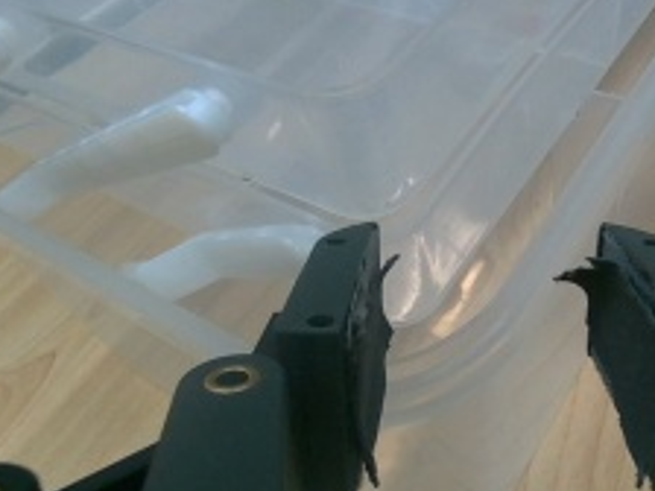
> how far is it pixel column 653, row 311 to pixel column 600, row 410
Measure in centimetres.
About 13.1 centimeters.
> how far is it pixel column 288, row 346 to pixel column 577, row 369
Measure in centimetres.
About 15.2 centimeters.
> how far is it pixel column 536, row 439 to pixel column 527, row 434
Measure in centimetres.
About 0.8 centimeters.
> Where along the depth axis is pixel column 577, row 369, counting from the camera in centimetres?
About 20.0 centimeters.
